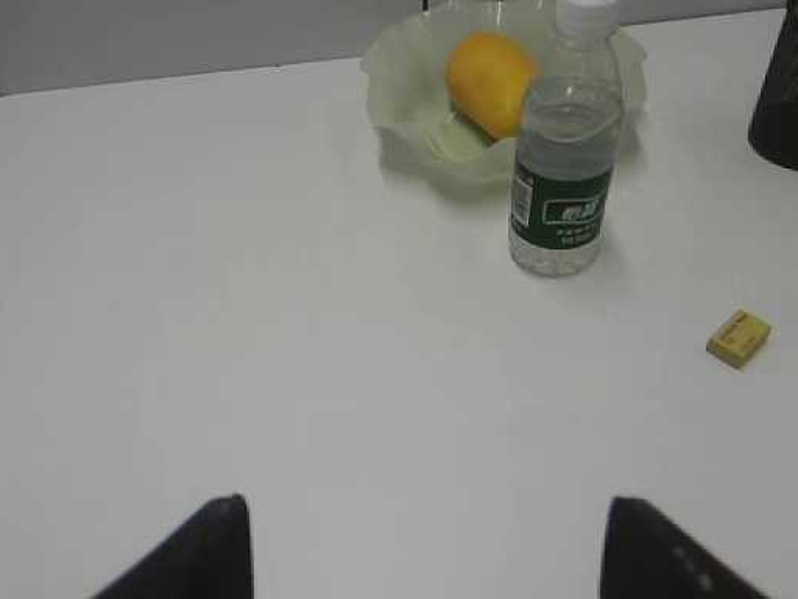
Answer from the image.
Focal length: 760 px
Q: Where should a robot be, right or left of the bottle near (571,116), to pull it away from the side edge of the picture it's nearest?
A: left
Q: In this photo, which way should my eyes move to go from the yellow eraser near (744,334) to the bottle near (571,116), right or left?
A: left
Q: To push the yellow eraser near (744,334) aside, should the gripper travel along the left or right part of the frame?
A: right
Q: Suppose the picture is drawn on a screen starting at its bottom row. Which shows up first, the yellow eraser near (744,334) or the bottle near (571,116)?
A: the yellow eraser
